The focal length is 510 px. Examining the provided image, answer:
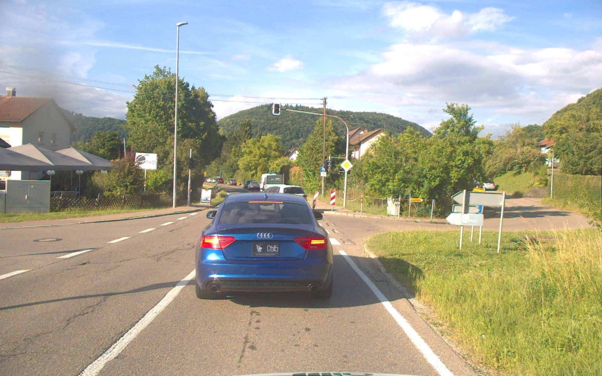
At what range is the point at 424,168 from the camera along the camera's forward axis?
28.7 metres

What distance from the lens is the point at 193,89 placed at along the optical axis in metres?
75.1

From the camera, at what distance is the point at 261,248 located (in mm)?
6127

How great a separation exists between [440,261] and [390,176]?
64.1 feet

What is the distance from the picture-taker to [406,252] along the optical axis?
11.0 m

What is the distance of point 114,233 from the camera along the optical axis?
16521mm

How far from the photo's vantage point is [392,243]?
481 inches

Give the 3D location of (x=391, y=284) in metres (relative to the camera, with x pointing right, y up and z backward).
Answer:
(1.35, -1.51, -7.99)

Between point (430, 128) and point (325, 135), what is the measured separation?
81.5 ft

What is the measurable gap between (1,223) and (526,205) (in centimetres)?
3902

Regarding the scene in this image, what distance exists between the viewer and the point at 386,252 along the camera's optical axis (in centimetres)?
1084

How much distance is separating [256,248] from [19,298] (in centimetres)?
356

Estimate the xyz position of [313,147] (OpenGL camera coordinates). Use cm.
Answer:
(84, 389, -5494)

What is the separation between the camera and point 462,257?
11.6 meters

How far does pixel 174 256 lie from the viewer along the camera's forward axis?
10.9m

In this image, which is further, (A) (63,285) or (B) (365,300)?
(A) (63,285)

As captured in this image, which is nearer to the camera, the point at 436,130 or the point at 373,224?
the point at 373,224

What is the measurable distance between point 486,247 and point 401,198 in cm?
1322

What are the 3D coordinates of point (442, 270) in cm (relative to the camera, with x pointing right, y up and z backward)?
(244, -146, -907)

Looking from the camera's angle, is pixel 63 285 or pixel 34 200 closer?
pixel 63 285

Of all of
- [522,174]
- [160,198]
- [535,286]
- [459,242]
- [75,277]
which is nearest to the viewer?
[535,286]

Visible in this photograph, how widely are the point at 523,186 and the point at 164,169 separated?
4133 centimetres

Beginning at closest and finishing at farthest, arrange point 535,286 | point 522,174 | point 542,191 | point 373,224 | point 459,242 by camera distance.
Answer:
point 535,286, point 459,242, point 373,224, point 542,191, point 522,174
